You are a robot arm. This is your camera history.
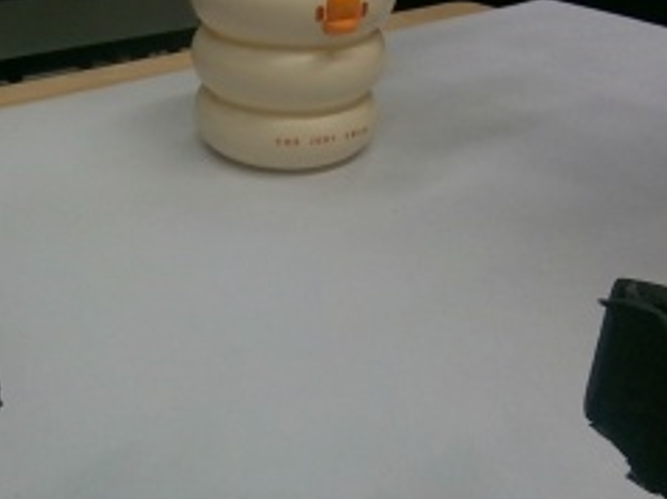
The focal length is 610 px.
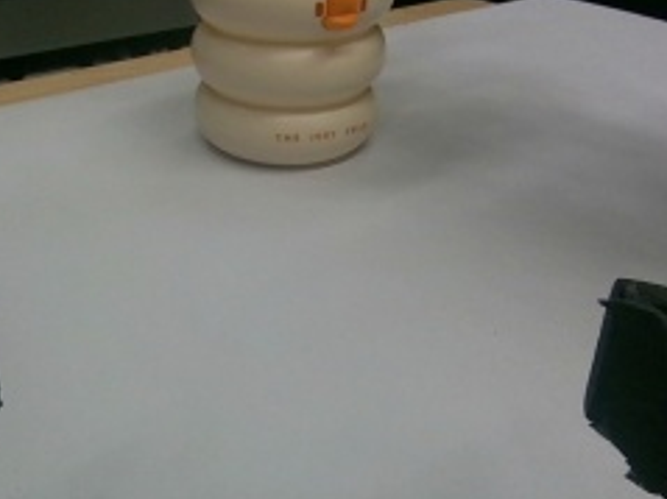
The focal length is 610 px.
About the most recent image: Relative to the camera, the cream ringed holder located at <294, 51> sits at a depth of 11.3 in.
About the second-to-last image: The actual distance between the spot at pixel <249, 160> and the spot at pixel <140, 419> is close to 6.6 in.
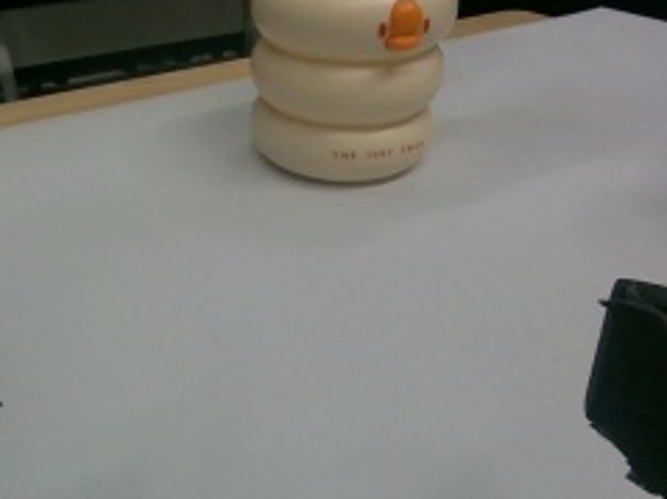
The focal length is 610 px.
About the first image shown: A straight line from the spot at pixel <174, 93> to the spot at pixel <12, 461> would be 11.6 in long.
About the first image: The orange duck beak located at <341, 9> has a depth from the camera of 10.8 in.
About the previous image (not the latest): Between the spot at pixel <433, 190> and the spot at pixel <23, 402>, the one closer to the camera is the spot at pixel <23, 402>.
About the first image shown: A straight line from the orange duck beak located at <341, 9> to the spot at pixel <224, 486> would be 8.1 in long.
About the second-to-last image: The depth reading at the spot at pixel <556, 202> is 12.6 in.
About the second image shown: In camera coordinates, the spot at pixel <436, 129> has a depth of 15.0 in.
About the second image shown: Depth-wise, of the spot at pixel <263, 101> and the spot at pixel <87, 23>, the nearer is the spot at pixel <263, 101>.
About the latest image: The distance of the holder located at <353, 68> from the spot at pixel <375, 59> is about 0.4 in.
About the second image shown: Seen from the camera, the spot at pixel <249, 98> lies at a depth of 11.8 in.
